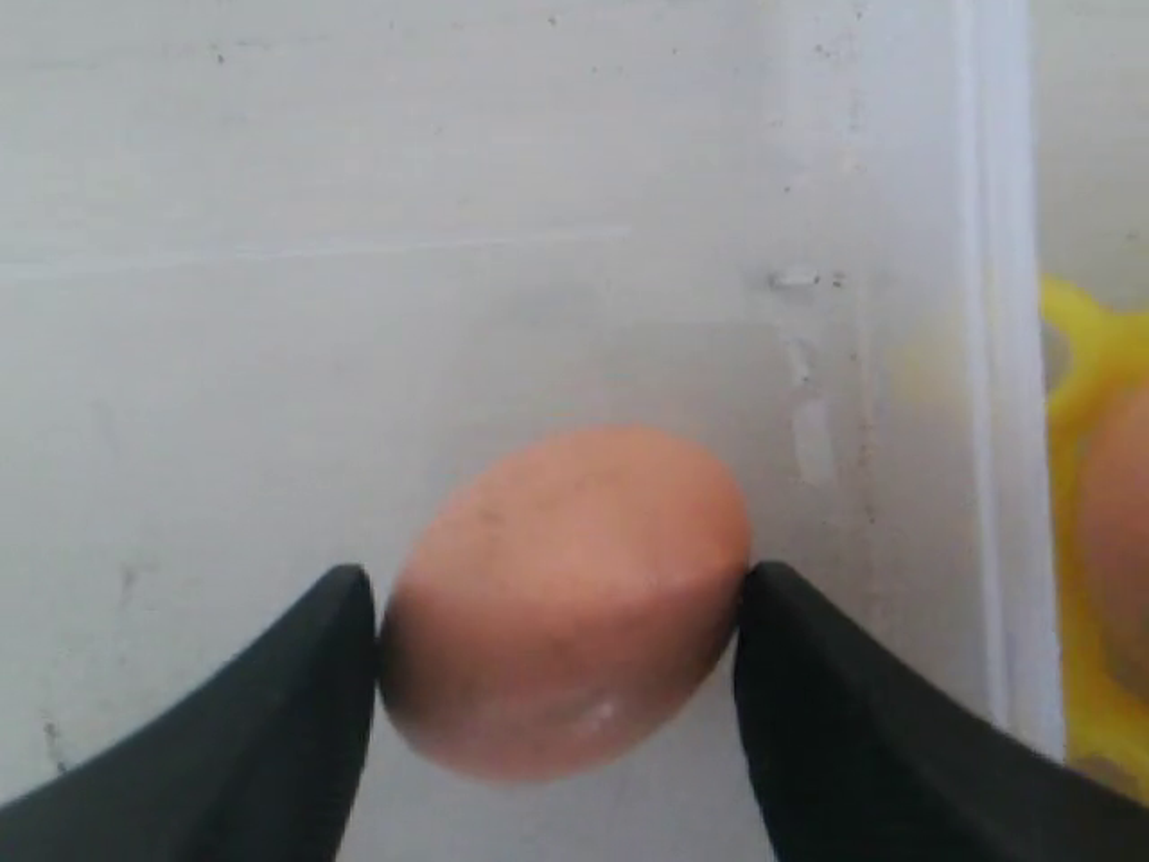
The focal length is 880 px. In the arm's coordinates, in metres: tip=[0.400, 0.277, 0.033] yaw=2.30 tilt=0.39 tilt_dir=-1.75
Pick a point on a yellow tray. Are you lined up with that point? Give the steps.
Yellow tray: at (1106, 342)
Going straight down, the gripper lands at: (568, 630)
Gap right in the image: about 0.074 m
Gap up in the image: about 0.041 m
Image right, in the arm's axes = (cos(yaw), sin(yaw)) = (cos(2.30), sin(2.30)) = (-0.666, 0.746)
Image up, in the arm's axes = (-sin(yaw), cos(yaw)) = (-0.746, -0.666)
Move = gap right * image right + gap up * image up = 0.074 * (-0.666, 0.746) + 0.041 * (-0.746, -0.666) = (-0.080, 0.028) m
Target = tip + move = (0.400, 0.277) + (-0.080, 0.028) = (0.320, 0.305) m
Distance to move = sqrt((-0.080)^2 + 0.028^2) = 0.085 m
Lined up (within 0.02 m)? 0.085 >= 0.02, so no
